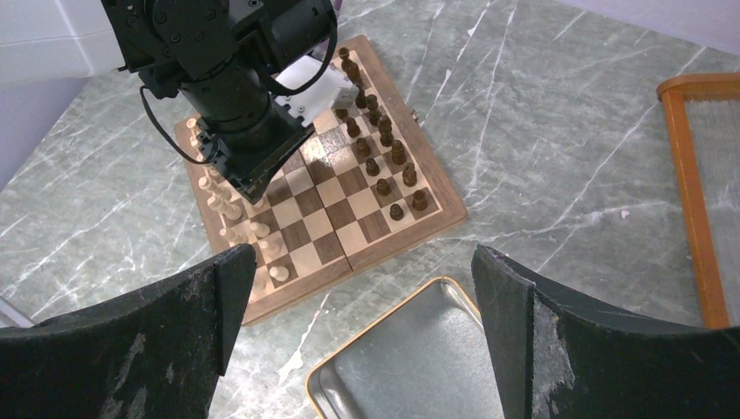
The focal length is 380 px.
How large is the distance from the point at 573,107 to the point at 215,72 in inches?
16.47

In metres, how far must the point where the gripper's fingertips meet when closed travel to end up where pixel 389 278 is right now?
0.297

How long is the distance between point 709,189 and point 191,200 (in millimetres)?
625

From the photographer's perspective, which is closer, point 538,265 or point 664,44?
point 538,265

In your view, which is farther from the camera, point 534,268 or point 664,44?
point 664,44

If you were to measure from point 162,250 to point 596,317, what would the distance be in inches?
20.50

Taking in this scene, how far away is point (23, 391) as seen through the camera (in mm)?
56

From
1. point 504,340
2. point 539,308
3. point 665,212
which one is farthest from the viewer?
point 665,212

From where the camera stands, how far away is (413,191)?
440 mm

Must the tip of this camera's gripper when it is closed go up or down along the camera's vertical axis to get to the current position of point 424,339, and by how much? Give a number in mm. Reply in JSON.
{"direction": "down", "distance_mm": 124}

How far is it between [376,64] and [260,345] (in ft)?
1.238

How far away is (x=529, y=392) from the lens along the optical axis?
94 mm

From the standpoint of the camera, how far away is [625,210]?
42.8 cm

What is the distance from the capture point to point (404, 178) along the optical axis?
0.429 m

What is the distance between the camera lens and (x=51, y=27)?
17.5 centimetres

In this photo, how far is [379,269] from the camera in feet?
1.455

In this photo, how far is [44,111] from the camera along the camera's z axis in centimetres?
56.3

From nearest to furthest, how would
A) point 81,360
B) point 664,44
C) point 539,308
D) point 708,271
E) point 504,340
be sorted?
point 81,360 → point 539,308 → point 504,340 → point 708,271 → point 664,44

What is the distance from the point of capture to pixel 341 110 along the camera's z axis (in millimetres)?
478

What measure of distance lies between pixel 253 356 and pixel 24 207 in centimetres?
40.9

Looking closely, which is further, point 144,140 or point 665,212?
point 144,140

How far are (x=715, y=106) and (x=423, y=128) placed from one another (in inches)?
13.62

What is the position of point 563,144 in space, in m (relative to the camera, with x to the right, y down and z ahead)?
(0.227, -0.077, 0.460)

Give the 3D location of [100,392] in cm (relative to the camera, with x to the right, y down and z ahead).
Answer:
(-5.0, 3.4, 6.8)

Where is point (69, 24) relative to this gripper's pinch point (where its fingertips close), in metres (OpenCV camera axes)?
(-0.140, -0.105, 0.028)

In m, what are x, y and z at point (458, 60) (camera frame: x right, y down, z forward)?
(0.111, -0.199, 0.512)

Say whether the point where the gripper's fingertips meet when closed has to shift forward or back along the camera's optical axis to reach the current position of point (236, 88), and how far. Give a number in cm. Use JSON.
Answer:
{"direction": "forward", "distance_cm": 12.7}
